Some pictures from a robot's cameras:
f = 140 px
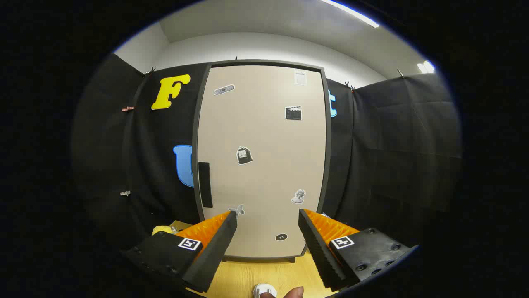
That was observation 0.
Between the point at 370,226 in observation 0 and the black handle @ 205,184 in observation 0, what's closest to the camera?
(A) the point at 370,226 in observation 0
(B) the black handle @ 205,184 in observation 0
B
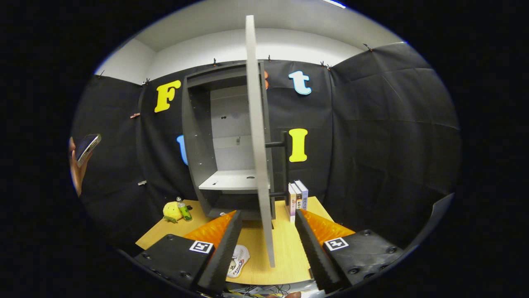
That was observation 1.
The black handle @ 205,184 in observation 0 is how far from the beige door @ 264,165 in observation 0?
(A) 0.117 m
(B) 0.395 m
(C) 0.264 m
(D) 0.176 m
D
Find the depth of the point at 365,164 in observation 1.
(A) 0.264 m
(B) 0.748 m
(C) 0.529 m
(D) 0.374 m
B
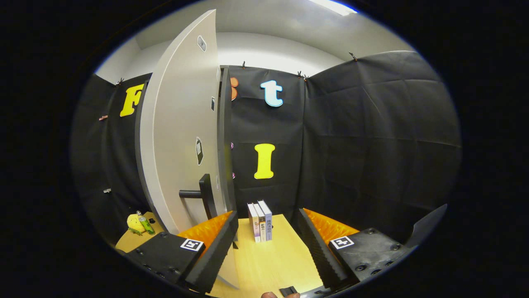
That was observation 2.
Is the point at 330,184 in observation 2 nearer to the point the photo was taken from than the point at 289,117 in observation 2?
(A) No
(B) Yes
B
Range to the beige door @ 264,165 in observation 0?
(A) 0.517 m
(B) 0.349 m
B
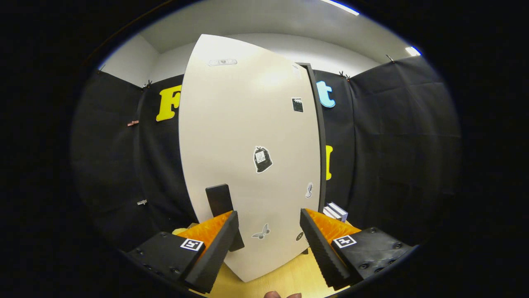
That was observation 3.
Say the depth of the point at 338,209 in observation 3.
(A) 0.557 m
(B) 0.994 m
A
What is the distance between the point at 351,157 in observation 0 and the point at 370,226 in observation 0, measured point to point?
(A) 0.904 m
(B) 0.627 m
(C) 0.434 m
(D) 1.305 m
B
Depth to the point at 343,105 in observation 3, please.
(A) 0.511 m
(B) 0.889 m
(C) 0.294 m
B
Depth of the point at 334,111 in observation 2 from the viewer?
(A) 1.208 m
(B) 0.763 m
B
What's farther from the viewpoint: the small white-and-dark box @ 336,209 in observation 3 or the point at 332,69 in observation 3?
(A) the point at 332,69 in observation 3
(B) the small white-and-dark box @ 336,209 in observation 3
A
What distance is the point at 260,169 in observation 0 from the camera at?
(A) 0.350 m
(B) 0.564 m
A
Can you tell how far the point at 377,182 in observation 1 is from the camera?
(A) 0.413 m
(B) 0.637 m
B
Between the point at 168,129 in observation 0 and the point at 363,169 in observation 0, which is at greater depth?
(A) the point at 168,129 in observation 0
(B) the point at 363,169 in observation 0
B
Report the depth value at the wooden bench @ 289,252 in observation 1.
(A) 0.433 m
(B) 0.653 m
A
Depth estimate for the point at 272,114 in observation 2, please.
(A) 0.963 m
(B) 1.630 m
A
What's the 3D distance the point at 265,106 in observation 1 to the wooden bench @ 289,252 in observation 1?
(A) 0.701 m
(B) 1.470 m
A
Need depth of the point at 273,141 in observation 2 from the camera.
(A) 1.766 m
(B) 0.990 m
B
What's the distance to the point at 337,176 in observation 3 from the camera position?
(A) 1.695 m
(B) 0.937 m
B
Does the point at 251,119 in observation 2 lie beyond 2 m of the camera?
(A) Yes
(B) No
B
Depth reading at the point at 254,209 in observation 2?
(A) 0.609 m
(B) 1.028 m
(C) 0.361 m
A
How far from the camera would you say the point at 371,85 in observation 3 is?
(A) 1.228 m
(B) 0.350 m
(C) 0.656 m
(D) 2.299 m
C
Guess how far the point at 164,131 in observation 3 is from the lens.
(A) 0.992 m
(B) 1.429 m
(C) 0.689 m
C
